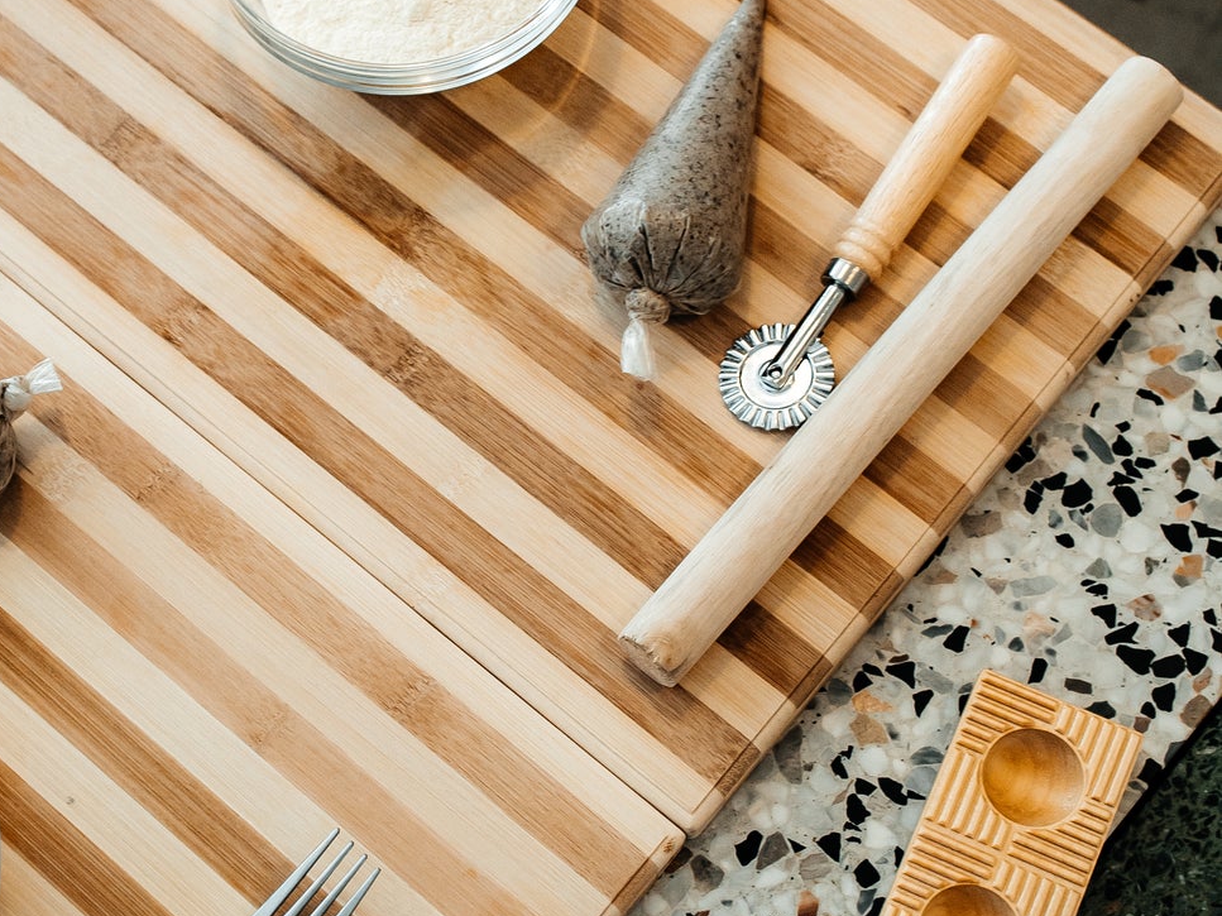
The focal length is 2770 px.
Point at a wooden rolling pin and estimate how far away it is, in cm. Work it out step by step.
Position in the image: (895, 373)
Edges: (642, 663), (1163, 72)
Size in the image = √((1163 - 642)² + (663 - 72)²) = 788 px
Physical size ≈ 23.3 cm
Distance = focal length · physical size / size in the image = 2770 · 23.3 / 788 = 81.9 cm
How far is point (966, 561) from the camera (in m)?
0.847
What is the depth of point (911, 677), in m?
0.839
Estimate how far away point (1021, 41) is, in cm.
86.9
